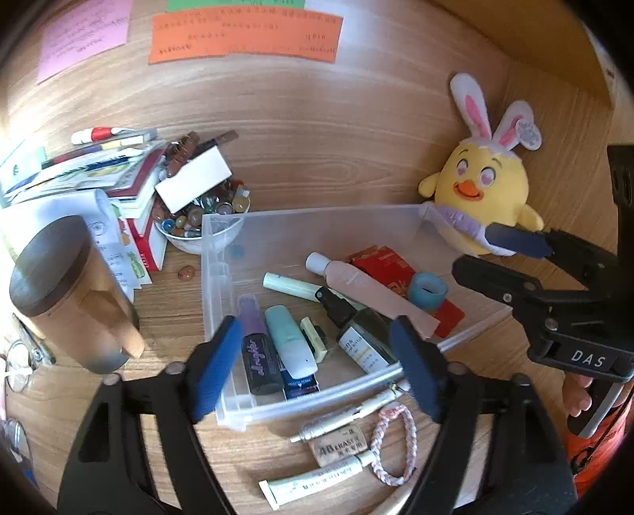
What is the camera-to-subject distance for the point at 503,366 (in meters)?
0.204

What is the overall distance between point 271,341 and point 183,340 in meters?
0.085

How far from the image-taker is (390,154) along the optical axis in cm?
33.0

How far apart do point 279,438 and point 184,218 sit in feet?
0.711

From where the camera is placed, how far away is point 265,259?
0.820ft

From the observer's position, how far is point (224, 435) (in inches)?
5.43

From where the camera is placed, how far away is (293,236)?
238 millimetres

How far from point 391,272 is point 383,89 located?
23.4cm

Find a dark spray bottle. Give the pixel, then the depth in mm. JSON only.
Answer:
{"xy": [356, 329], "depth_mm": 179}

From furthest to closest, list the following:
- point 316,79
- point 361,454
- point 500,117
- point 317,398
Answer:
point 500,117 > point 316,79 > point 361,454 > point 317,398

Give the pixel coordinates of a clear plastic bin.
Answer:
(317, 226)

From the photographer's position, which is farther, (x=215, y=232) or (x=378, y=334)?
(x=215, y=232)

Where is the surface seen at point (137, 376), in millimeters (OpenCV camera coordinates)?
(-157, 105, 150)

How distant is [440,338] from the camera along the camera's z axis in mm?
187

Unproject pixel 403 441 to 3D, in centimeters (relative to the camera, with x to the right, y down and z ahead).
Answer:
(7.2, 15.4, 15.0)

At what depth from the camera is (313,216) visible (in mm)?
228

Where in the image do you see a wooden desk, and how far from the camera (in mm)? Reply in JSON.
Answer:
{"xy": [317, 131], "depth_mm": 277}

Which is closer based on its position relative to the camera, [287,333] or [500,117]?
[287,333]

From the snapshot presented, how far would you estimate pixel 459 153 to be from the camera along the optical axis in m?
0.298

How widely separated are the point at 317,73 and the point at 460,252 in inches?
10.25
